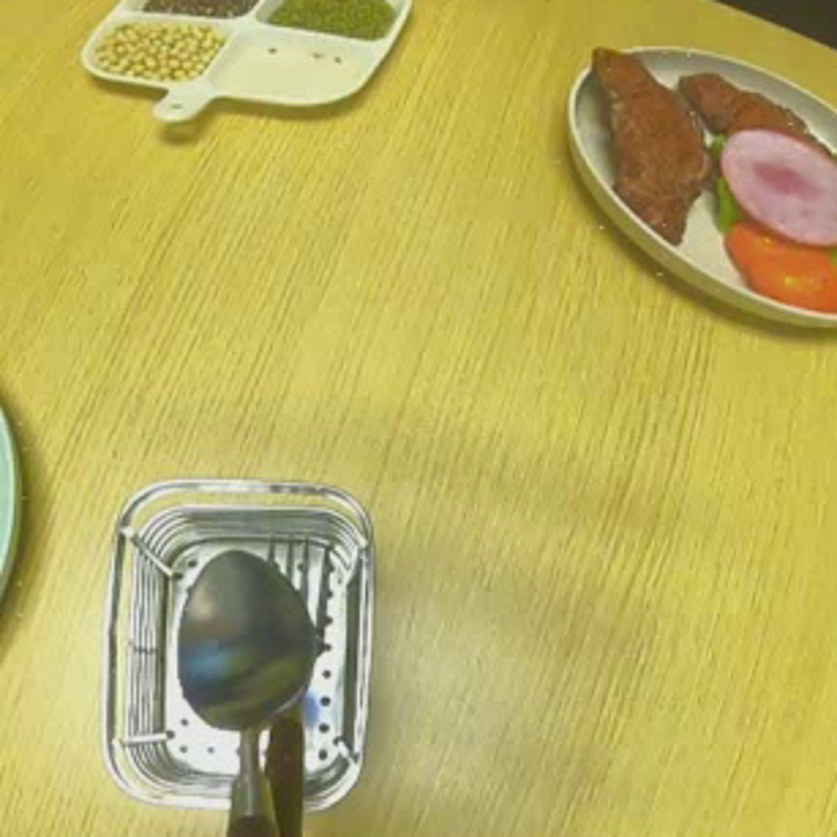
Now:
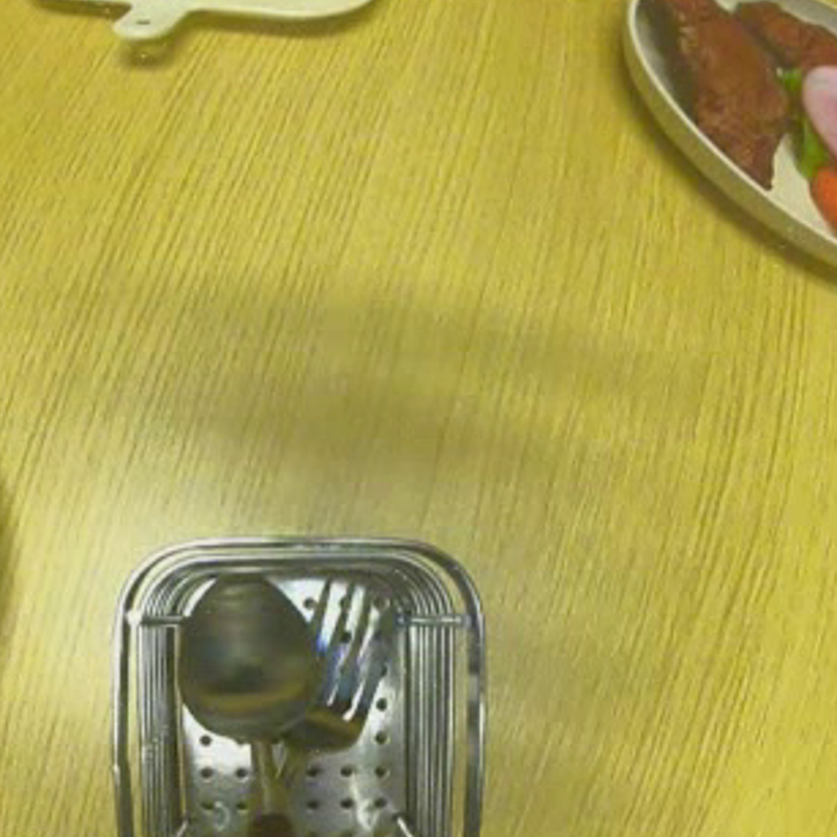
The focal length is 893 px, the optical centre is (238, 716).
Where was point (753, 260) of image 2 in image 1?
[665, 305]
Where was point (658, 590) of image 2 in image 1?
[565, 571]
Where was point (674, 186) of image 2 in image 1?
[599, 244]
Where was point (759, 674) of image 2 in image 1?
[656, 645]
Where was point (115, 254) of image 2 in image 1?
[146, 299]
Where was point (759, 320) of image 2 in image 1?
[666, 356]
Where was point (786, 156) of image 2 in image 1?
[702, 214]
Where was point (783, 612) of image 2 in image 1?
[679, 594]
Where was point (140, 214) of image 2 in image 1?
[167, 267]
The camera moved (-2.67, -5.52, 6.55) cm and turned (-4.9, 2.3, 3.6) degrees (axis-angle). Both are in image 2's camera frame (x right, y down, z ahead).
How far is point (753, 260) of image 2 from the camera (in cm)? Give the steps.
Same point in image 1: (665, 305)
Lens distortion: too large to triangulate
Depth by eye ≈ 25.5 cm
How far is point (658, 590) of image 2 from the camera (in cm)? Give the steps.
Same point in image 1: (565, 571)
Lens distortion: too large to triangulate
Depth by eye ≈ 27.1 cm
